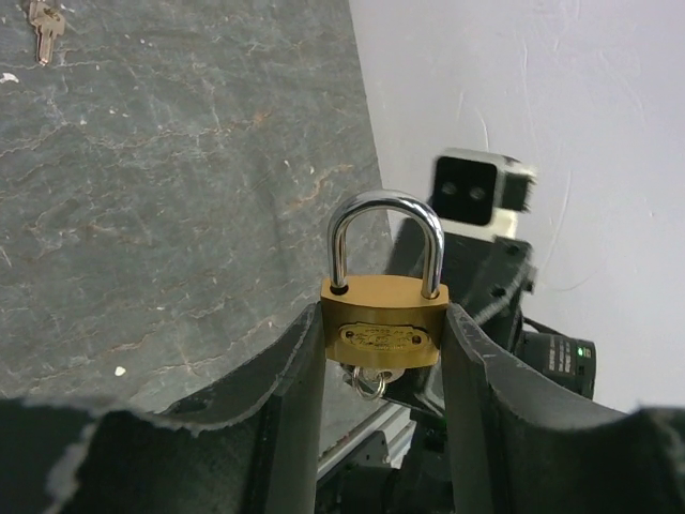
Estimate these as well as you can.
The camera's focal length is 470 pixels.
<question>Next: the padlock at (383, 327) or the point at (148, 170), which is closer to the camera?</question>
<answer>padlock at (383, 327)</answer>
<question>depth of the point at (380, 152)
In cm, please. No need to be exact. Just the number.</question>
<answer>74</answer>
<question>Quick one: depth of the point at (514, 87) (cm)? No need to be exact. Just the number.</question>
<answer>66</answer>
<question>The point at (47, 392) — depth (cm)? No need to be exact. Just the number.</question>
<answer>30</answer>
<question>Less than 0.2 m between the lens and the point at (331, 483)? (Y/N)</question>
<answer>N</answer>
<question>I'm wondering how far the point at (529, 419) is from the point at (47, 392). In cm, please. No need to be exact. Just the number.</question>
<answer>32</answer>
